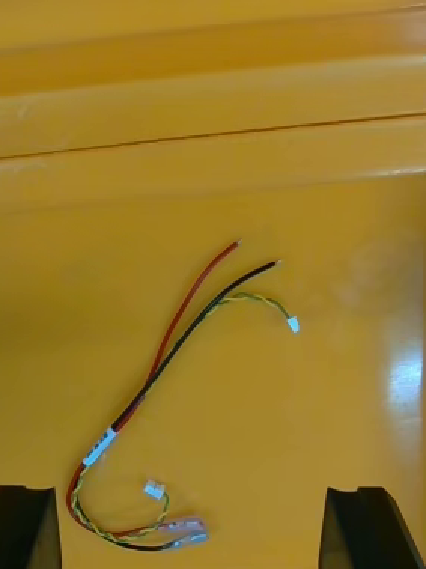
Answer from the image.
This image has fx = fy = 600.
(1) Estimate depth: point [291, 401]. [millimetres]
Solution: 263
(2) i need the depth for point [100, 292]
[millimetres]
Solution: 234
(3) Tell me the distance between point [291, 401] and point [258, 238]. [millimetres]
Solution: 78
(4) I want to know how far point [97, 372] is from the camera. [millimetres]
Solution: 252
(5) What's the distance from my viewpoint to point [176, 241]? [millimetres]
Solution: 225
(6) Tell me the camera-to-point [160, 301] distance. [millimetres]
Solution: 237
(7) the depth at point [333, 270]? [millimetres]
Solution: 234
